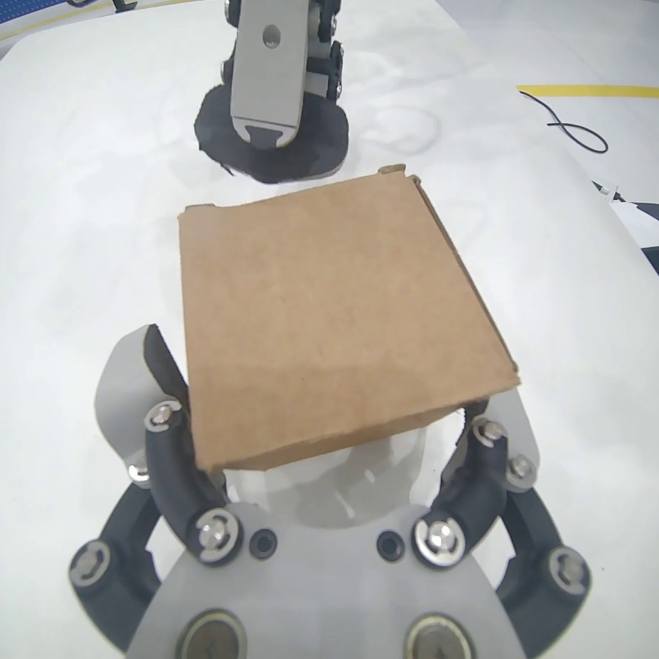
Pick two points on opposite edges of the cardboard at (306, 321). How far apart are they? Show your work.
Real span ≈ 8.4 cm
Endpoints: (187, 346), (474, 288)
Span in the image = √((474 - 187)² + (346 - 288)²) = 293 px
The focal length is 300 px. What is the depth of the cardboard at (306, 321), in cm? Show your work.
Distance = focal length · real span / span in the image = 300 · 8.4 / 293 = 8.6 cm
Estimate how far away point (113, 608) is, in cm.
5.5
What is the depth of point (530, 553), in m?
0.07
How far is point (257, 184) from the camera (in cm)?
21.6
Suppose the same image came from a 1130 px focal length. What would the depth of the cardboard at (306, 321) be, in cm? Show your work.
Distance = focal length · real span / span in the image = 1130 · 8.4 / 293 = 32.4 cm
